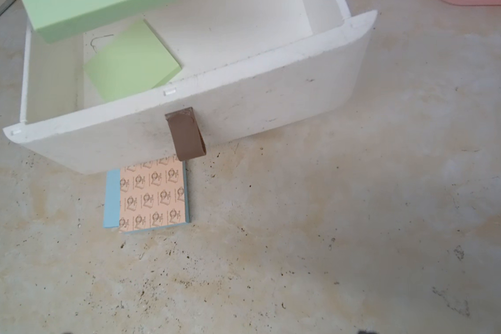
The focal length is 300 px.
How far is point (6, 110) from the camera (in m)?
0.435
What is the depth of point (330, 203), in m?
0.288
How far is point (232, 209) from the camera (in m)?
0.309
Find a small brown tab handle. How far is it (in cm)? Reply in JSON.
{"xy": [189, 144], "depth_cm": 21.0}
